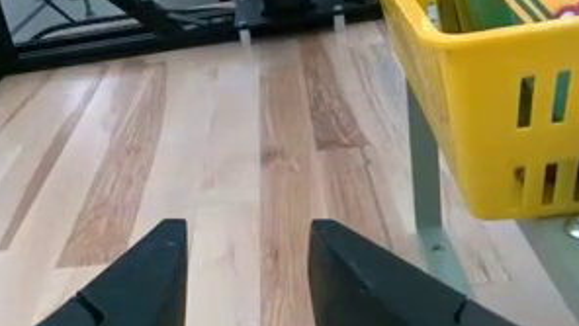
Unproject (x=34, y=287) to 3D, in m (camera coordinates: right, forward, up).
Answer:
(-0.160, 0.383, -0.079)

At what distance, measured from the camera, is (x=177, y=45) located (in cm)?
75.2

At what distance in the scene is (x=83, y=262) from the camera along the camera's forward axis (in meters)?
0.403

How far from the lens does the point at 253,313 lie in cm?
34.9

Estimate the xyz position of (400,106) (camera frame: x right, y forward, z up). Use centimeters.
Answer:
(8.9, 54.7, 4.8)

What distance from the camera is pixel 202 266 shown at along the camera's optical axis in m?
0.388

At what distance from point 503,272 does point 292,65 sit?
35.6 centimetres

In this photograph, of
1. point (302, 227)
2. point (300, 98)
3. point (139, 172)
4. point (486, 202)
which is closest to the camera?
point (486, 202)

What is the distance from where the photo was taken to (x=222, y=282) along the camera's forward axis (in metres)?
0.374

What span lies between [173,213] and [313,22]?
0.374m

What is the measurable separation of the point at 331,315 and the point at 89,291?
0.037 m

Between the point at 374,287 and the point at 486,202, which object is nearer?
the point at 374,287

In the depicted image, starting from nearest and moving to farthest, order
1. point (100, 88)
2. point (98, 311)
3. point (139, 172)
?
point (98, 311)
point (139, 172)
point (100, 88)

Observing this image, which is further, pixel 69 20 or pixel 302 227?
pixel 69 20

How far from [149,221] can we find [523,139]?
0.321 metres

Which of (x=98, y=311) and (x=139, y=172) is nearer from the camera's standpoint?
(x=98, y=311)

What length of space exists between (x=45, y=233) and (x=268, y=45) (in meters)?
0.367

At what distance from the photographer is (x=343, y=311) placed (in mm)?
91

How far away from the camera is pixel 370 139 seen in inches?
19.80

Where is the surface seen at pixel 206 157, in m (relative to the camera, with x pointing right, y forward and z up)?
(-0.068, 0.508, 0.005)

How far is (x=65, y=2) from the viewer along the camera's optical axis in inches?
35.12

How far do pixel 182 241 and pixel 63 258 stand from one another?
1.127 ft

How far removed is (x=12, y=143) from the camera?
1.883ft
